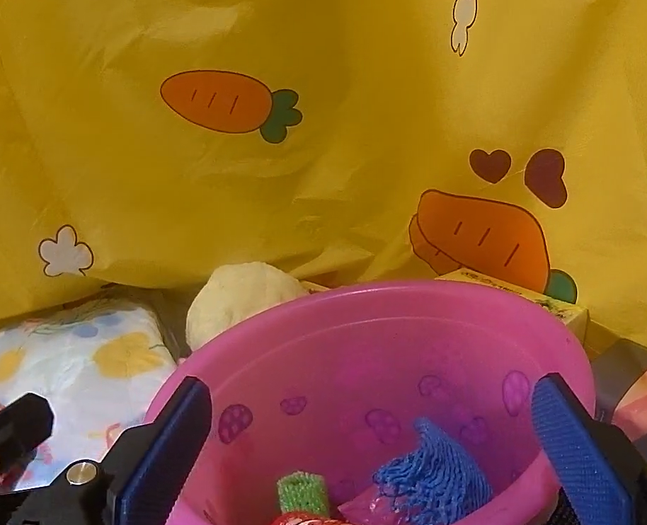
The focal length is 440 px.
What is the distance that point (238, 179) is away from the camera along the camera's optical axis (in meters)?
0.537

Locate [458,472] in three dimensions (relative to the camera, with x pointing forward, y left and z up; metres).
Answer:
(0.212, -0.072, -0.116)

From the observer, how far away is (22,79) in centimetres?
37.0

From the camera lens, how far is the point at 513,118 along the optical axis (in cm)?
30.9

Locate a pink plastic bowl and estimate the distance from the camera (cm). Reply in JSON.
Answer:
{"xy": [394, 330], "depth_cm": 32.5}

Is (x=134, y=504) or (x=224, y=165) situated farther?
(x=224, y=165)

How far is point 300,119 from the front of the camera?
1.696 feet

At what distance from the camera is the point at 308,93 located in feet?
1.647

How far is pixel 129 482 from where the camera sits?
2.77 inches

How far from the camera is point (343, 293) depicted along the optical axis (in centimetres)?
32.7

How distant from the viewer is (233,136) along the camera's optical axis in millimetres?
515

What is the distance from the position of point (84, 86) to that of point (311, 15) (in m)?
0.281

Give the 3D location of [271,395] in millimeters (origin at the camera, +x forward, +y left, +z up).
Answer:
(316, 40, -99)

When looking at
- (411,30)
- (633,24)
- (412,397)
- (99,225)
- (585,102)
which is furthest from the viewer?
(99,225)

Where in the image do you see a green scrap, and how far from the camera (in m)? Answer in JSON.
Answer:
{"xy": [302, 490], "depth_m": 0.295}

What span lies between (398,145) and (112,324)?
38.1 centimetres

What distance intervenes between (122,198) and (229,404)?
0.300m

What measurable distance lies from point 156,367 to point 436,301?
0.266 m

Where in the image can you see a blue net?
[430,478]
